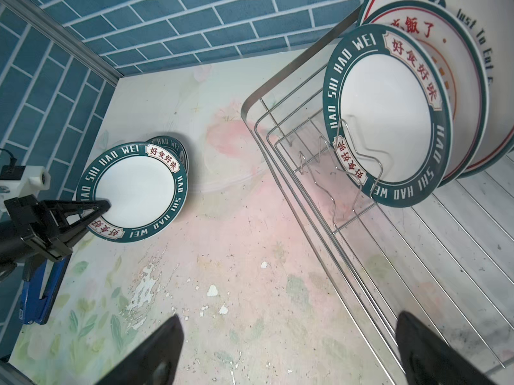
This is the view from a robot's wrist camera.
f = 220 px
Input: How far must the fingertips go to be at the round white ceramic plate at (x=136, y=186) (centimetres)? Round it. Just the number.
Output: 43
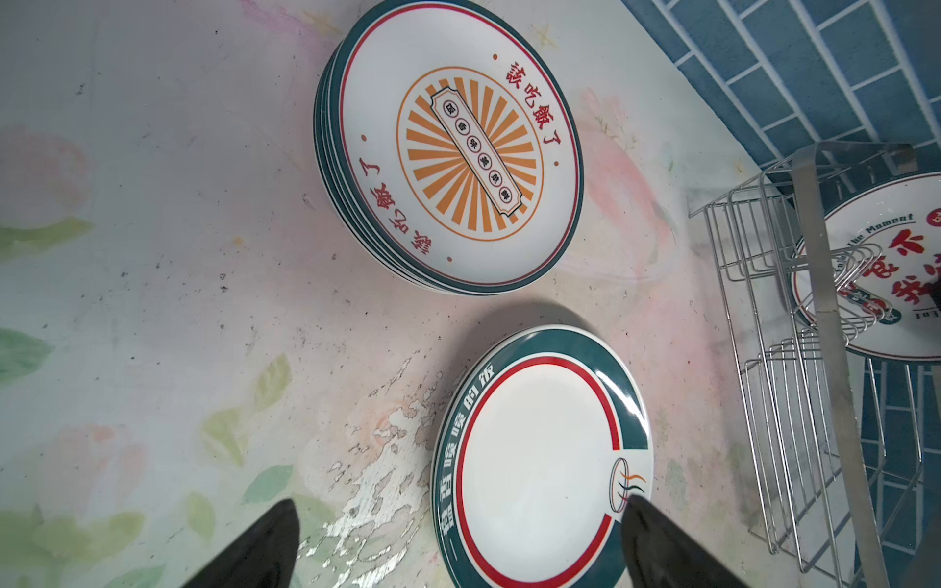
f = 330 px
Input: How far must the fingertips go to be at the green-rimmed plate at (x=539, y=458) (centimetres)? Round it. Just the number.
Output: 20
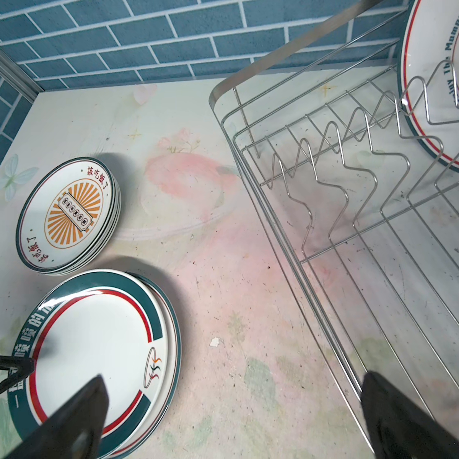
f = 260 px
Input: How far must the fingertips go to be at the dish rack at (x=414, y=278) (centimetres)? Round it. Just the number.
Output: 27
